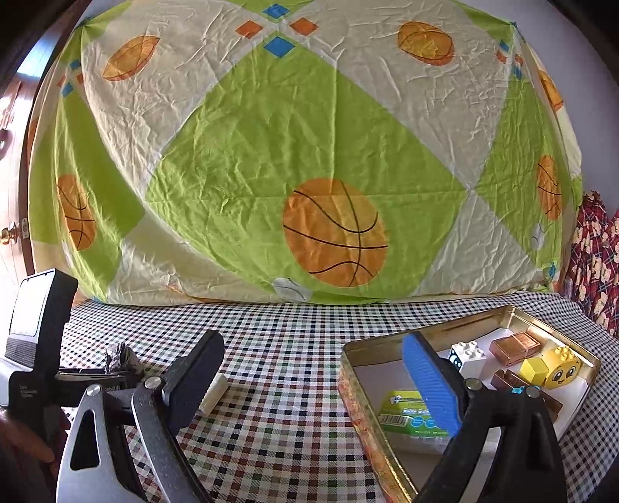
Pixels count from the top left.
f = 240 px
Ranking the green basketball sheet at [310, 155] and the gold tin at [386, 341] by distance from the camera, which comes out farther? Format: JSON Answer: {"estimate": "green basketball sheet"}
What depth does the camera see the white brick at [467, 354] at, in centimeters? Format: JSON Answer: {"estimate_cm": 19.0}
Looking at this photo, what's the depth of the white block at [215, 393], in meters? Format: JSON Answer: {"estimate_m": 0.192}
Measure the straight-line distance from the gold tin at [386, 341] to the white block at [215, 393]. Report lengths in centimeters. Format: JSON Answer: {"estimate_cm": 18.0}
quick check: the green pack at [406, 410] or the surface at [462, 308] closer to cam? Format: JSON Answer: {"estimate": "green pack at [406, 410]"}
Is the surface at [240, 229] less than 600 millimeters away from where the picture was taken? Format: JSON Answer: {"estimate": true}
